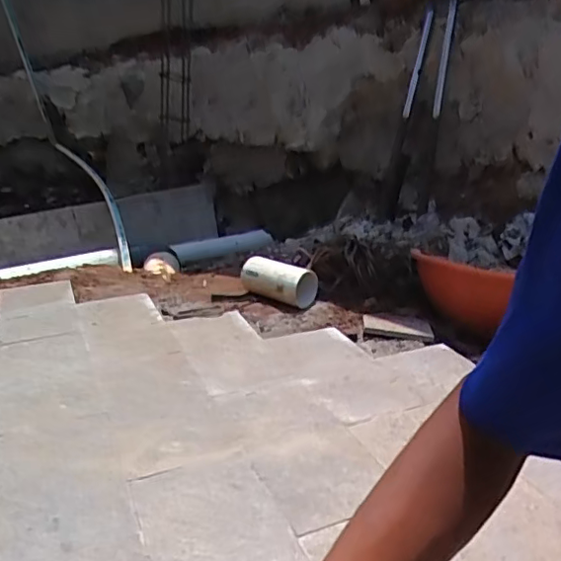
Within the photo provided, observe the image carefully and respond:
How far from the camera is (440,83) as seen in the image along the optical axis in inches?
67.13

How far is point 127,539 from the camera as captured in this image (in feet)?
1.997

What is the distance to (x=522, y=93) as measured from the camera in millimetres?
1585

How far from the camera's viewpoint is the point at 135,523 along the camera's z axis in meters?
0.627

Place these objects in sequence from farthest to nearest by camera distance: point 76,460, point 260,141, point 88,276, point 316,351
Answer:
point 260,141, point 88,276, point 316,351, point 76,460

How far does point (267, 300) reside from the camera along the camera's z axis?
133.4cm

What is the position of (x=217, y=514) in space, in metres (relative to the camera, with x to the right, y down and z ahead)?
(-0.072, 0.268, 0.641)

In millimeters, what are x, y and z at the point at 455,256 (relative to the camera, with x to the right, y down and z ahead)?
(487, -67, 1551)

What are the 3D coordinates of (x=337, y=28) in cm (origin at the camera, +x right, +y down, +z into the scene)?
(19.8, -87.8, 194.3)

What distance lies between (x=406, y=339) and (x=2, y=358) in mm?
767

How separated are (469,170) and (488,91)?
0.229 metres

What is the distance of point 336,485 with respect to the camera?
2.264 feet

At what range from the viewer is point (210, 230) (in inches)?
106.29

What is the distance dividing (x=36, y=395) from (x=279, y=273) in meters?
0.590

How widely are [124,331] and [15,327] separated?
22.3cm

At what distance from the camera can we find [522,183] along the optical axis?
1.558 m

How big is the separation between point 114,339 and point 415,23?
1.445 metres

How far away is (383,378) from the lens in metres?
0.936

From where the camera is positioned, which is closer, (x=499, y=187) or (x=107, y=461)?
(x=107, y=461)

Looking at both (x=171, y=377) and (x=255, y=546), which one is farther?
(x=171, y=377)

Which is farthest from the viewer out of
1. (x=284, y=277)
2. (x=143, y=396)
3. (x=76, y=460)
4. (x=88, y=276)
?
(x=88, y=276)

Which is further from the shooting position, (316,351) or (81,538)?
(316,351)

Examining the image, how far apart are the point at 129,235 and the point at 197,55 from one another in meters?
0.945
